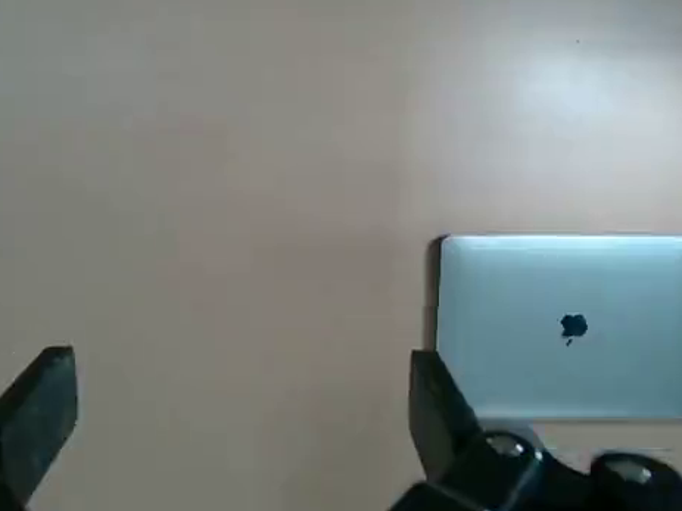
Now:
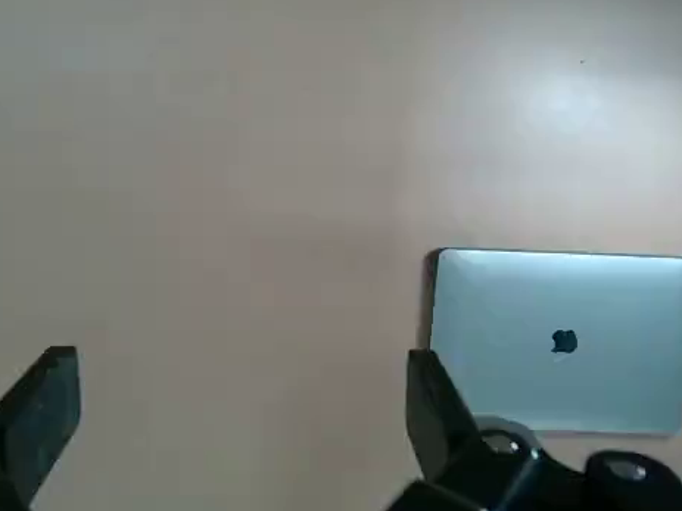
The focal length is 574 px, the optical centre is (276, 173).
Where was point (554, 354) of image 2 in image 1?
[563, 339]
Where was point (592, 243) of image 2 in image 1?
[597, 226]
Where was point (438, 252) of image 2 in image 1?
[440, 240]
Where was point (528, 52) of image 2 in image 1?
[523, 34]
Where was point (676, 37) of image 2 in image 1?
[673, 14]
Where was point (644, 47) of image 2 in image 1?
[640, 25]
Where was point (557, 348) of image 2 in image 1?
[566, 333]
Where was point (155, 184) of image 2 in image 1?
[152, 182]
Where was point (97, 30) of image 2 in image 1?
[88, 27]
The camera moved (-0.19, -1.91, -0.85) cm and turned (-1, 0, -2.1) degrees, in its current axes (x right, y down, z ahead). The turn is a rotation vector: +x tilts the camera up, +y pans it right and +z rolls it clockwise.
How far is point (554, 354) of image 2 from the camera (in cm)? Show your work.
In image 1: (563, 339)
Lens distortion: small
Without the rotation = (563, 339) rotated by (1, 0, 2.1) degrees = (555, 339)
Disparity in y = 339 - 354 = -15 px
Pixels from centre = 339 - 173 = 166 px
Depth = (focal length * move down - pixels from centre * move ahead) / disparity = (574 * (-1.91) - 166 * (-0.85)) / (-15) = (-1096.34 - (-141.1)) / (-15) = -955.24 / (-15) = 63.7 cm
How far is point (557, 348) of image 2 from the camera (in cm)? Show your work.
In image 1: (566, 333)
Lens distortion: small
Without the rotation = (566, 333) rotated by (1, 0, 2.1) degrees = (559, 333)
Disparity in y = 333 - 348 = -15 px
Pixels from centre = 333 - 173 = 160 px
Depth = (focal length * move down - pixels from centre * move ahead) / disparity = (574 * (-1.91) - 160 * (-0.85)) / (-15) = (-1096.34 - (-136)) / (-15) = -960.34 / (-15) = 64.0 cm
